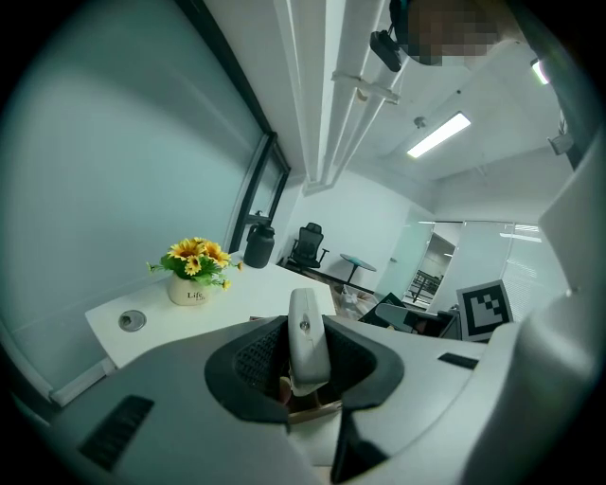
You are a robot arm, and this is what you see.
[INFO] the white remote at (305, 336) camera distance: 81mm.
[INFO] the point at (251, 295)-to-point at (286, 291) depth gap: 122mm.
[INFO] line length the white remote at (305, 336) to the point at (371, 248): 3399mm.
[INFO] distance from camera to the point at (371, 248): 3085mm.
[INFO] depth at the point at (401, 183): 2882mm.
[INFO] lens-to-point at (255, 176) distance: 1233mm.
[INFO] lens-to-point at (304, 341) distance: 78mm.
